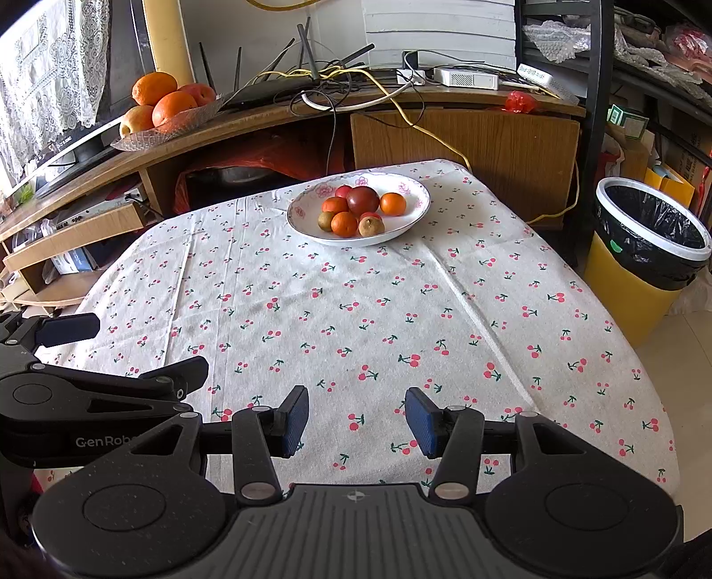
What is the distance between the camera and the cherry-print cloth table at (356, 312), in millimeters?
297 millimeters
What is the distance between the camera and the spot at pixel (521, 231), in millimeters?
347 millimeters
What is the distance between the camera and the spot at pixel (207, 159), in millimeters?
548 millimeters
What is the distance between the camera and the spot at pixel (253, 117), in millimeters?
432 millimeters
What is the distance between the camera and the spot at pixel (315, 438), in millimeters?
214 millimeters
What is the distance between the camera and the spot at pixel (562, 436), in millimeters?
68 millimeters
